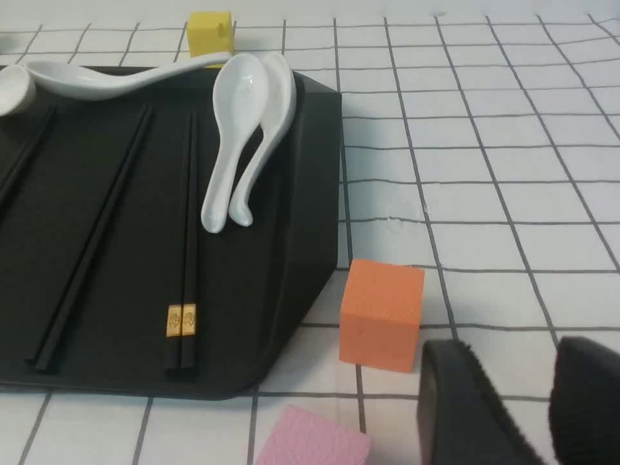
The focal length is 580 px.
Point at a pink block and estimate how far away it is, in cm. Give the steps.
Location: (314, 439)
Endpoints: (270, 435), (367, 435)
Apparent size = 367 - 270 = 97 px
Physical size ≈ 3.7 cm
Distance from the camera = focal length · physical size / apparent size = 580 · 3.7 / 97 = 22.1 cm
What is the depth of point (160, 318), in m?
0.309
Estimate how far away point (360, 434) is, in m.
0.220
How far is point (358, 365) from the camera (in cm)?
27.8
